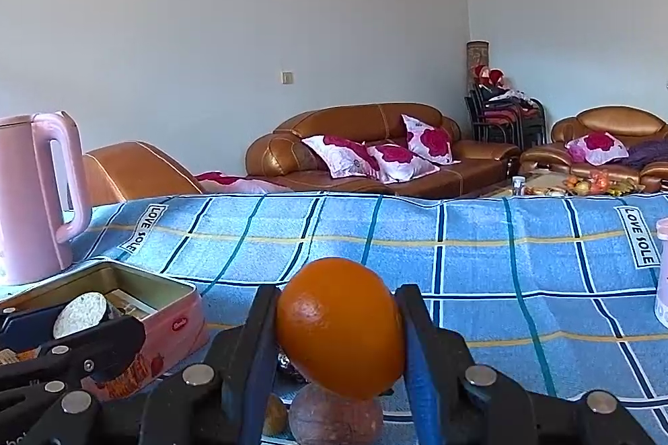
> To slide the pink kettle at pixel (25,234) toward the centre of the photo, which side of it should I push, left or right?
left
> Which side of the orange at pixel (338,318) is the inner side, facing the pink kettle at pixel (25,234), in the image, right or left?
left
> In a depth map from this camera where larger values mean farther, would the pink kettle at pixel (25,234) have a smaller value than the orange at pixel (338,318)?
no
